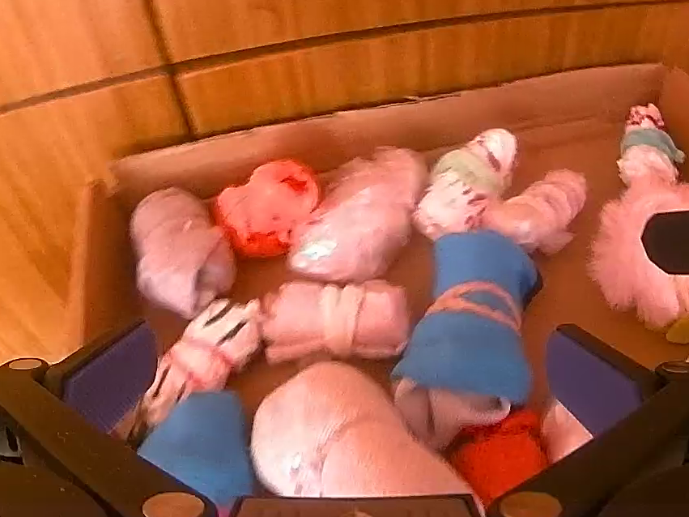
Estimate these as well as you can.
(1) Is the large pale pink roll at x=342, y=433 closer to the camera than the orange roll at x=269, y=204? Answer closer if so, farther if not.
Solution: closer
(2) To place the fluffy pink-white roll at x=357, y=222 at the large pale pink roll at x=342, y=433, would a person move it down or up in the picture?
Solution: down
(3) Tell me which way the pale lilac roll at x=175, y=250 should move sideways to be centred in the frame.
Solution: right
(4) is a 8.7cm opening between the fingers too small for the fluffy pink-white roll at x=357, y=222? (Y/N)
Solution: N
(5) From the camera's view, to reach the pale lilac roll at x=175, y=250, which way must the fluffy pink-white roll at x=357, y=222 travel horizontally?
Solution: left
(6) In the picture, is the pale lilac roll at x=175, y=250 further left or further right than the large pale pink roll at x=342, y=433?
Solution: left
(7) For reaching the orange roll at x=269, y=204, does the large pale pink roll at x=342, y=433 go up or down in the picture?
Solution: up
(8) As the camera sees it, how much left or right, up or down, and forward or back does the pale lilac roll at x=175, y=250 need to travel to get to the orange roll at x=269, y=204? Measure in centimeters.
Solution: right by 3.7cm / up by 1.8cm / forward by 1.1cm
